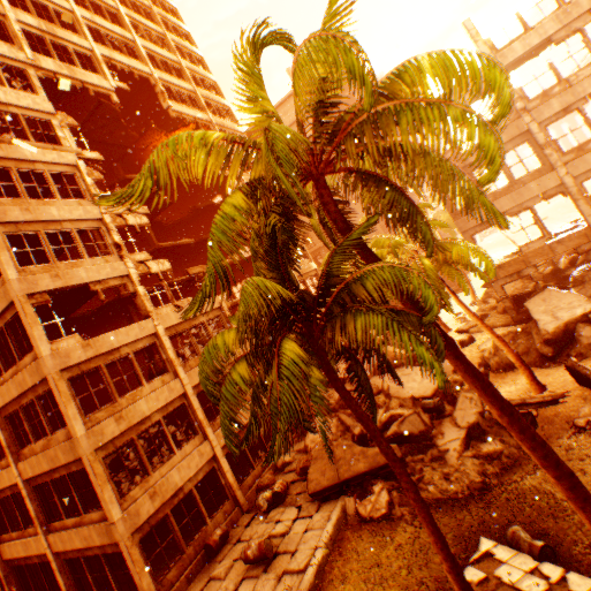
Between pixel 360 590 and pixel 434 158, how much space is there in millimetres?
10620

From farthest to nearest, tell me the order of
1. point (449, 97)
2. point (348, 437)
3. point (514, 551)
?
point (348, 437) → point (514, 551) → point (449, 97)

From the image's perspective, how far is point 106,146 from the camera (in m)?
26.3

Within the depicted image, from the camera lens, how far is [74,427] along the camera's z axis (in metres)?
12.3

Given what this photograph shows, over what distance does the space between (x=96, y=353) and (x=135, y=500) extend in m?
5.45

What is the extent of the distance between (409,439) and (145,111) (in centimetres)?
3064

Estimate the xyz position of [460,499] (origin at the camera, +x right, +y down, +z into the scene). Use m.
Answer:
(5.20, 6.47, 12.86)

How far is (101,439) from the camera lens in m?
12.9

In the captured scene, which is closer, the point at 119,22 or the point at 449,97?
the point at 449,97

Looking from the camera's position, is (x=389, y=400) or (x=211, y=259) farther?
(x=389, y=400)

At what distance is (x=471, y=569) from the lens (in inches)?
372

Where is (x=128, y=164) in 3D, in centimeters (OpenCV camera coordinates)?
(-1451, -1142, 2999)

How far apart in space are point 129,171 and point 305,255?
17.6 m

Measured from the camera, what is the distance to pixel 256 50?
723cm

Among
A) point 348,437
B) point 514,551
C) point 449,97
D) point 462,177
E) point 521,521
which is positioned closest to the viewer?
point 449,97

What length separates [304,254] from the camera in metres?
34.2

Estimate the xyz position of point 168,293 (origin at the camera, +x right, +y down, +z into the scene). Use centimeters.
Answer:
(-656, -19, 1846)

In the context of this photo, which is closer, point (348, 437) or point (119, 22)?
point (348, 437)

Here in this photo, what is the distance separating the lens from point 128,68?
23.6 metres

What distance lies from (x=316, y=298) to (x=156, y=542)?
16664 millimetres

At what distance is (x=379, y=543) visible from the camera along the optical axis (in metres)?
11.5

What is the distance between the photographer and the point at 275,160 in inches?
184

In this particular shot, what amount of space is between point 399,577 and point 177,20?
149ft
